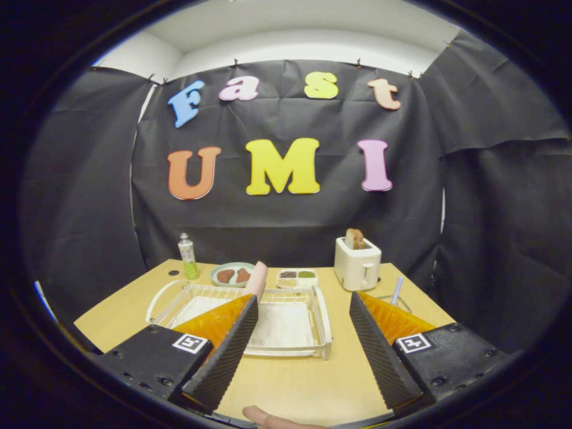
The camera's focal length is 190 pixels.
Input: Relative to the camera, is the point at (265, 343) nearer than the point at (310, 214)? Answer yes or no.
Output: yes
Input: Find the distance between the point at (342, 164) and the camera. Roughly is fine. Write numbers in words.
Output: eighty-nine centimetres
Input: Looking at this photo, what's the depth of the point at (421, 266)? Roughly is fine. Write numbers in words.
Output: eighty-nine centimetres
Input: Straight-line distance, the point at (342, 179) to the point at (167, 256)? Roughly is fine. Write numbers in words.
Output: one hundred eight centimetres
